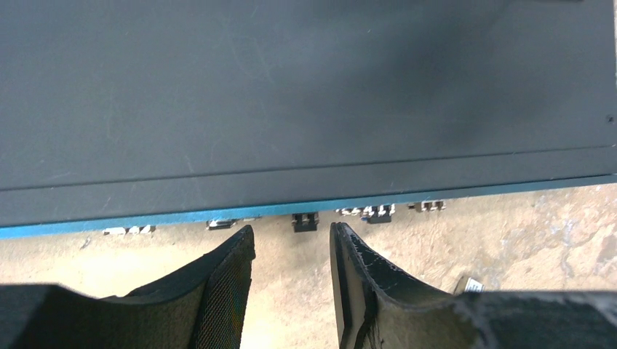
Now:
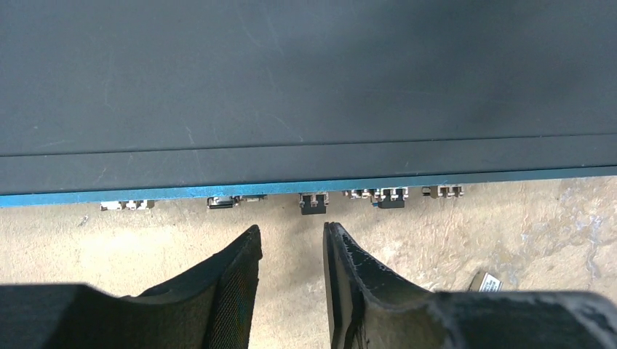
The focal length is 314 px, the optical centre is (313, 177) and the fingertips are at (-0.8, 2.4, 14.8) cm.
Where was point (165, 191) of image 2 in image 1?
[167, 217]
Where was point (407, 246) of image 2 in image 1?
[396, 255]
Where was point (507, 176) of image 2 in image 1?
[485, 190]
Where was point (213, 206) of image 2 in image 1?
[212, 228]
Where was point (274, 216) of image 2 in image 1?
[269, 231]
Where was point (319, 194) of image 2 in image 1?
[310, 214]
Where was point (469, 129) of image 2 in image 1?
[449, 148]
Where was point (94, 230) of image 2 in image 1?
[96, 252]
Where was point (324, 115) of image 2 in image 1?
[314, 140]
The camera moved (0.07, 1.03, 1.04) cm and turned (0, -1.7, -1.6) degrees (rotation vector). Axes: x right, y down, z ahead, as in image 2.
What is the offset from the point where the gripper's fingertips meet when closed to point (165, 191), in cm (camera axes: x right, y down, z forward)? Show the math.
In image 1: (167, 217)
Lens distortion: small
Corrected for the turn = (167, 217) rotated by (0, 1.7, 1.6) degrees = (177, 213)
Disparity in y = 213 - 191 = 22 px
Pixels from centre = 213 - 177 = 36 px
Depth = (focal length · move down - pixels from centre · move ahead) / disparity = (314 · 1.03 - 36 · 1.04) / 22 = (323.42 - 37.44) / 22 = 285.98 / 22 = 13.0 cm
Right of the camera = (x - centre x) · depth / focal length = (165 - 313) · 13.0 / 314 = -6.1 cm
Down from the camera = (y - centre y) · depth / focal length = (191 - 177) · 13.0 / 314 = 0.6 cm
From the fingertips = (right, down, depth) - fingertips = (-6.1, 0.6, 13.0) - (-0.8, 2.4, 14.8) = (-5.3, -1.8, -1.8) cm
Between the fingers? no
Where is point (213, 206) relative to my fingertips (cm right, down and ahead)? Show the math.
In image 1: (212, 228)
Lens distortion: small
Corrected for the turn = (212, 228) rotated by (0, 1.7, 1.6) degrees = (221, 225)
Disparity in y = 225 - 206 = 19 px
Pixels from centre = 225 - 177 = 48 px
Depth = (focal length · move down - pixels from centre · move ahead) / disparity = (314 · 1.03 - 48 · 1.04) / 19 = (323.42 - 49.92) / 19 = 273.5 / 19 = 14.4 cm
Right of the camera = (x - centre x) · depth / focal length = (213 - 313) · 14.4 / 314 = -4.6 cm
Down from the camera = (y - centre y) · depth / focal length = (206 - 177) · 14.4 / 314 = 1.3 cm
From the fingertips = (right, down, depth) - fingertips = (-4.6, 1.3, 14.4) - (-0.8, 2.4, 14.8) = (-3.8, -1.1, -0.4) cm
Between the fingers? maybe
